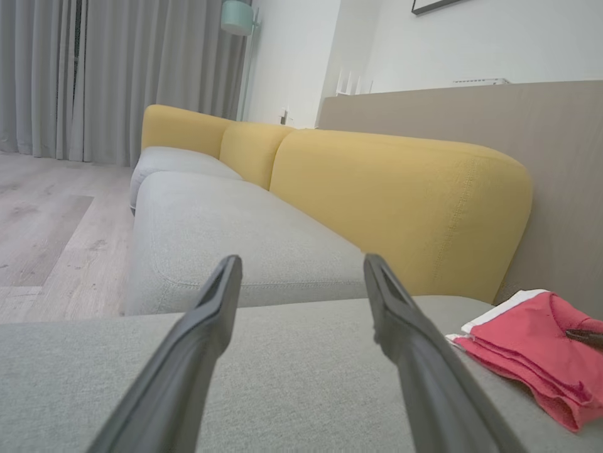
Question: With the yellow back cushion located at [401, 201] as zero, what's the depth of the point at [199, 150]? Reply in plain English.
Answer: Along the optical axis, the point at [199, 150] is offset behind the yellow back cushion located at [401, 201] by 1726 millimetres.

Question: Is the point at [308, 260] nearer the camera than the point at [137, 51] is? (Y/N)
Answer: Y.

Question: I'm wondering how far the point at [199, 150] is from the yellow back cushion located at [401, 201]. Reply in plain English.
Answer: The distance separating the yellow back cushion located at [401, 201] and the point at [199, 150] is roughly 2120 millimetres.

